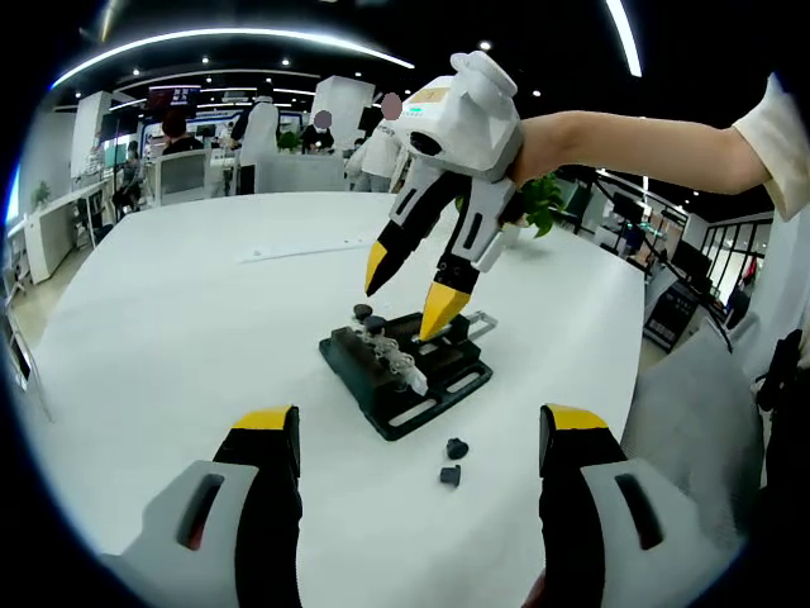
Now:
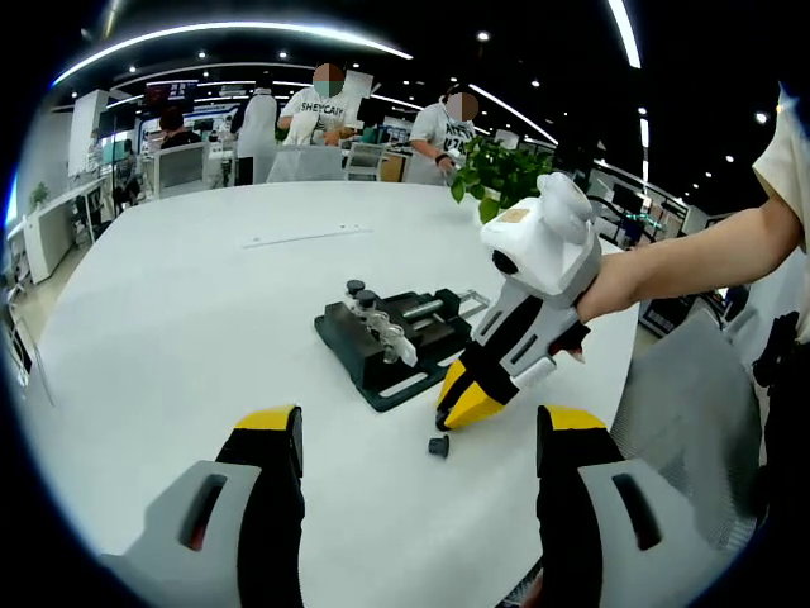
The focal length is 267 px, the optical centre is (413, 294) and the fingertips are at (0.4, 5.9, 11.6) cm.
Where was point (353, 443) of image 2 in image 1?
[362, 471]
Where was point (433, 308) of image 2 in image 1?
[442, 332]
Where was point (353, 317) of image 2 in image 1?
[361, 343]
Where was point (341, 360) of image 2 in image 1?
[348, 387]
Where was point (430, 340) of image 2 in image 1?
[440, 365]
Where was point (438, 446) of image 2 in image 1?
[450, 476]
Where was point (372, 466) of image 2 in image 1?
[382, 496]
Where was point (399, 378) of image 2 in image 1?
[408, 405]
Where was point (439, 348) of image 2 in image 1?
[448, 373]
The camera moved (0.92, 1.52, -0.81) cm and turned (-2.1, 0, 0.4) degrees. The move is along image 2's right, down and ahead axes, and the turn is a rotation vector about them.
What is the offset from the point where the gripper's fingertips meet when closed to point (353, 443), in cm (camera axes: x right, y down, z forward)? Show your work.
Match in image 1: (362, 471)
Lens distortion: too large to triangulate
Depth ≈ 18.2 cm
Right of the camera ≈ -4.7 cm
Down from the camera ≈ 11.8 cm
From the fingertips = (right, down, depth) − fingertips = (-4.7, 11.8, 18.2) − (0.4, 5.9, 11.6) = (-5.1, 5.9, 6.6) cm
Would closing now pinch that exact spot? no
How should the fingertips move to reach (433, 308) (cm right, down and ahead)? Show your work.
Match in image 1: (442, 332)
Lens distortion: small
With the camera's turn undone = (442, 332) rotated by (2.1, 0, -0.4) degrees = (442, 322)
Shift in y = 322 − 308 = 14 px
Pixels from centre = 322 − 294 = 28 px
Depth = (focal length × move down − pixels from centre × move ahead) ÷ shift = (267 × 1.52 − 28 × (-0.81)) ÷ 14 = (405.84 − (-22.68)) ÷ 14 = 428.52 ÷ 14 = 30.6 cm
Right of the camera = (x − centre x) × depth ÷ focal length = (433 − 413) × 30.6 ÷ 267 = 2.3 cm
Down from the camera = (y − centre y) × depth ÷ focal length = (308 − 294) × 30.6 ÷ 267 = 1.6 cm
From the fingertips = (right, down, depth) − fingertips = (2.3, 1.6, 30.6) − (0.4, 5.9, 11.6) = (1.9, -4.3, 19.0) cm
Would closing now pinch that exact spot? no
